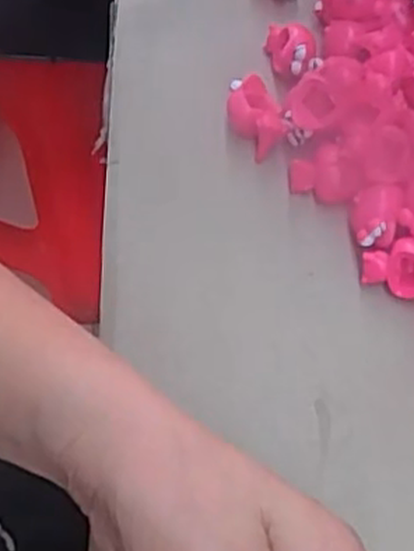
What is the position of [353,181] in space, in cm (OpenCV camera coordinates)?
(6.4, -4.1, 35.0)

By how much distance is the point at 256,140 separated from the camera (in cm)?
36.4

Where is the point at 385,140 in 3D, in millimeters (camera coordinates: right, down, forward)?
(77, -58, 346)

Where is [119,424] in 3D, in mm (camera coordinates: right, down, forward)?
(-27, 46, 260)

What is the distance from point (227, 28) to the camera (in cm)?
41.7

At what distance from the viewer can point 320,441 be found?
31.6 centimetres

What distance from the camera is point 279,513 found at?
0.232 m

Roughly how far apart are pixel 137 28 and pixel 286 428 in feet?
0.724

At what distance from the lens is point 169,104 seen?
0.392m

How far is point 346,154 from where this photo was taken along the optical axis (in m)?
0.349

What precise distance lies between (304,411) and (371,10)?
0.196 meters

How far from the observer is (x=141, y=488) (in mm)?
241

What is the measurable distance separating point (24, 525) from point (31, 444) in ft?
0.635

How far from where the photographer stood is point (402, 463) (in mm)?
313

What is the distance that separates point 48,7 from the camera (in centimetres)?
67.8
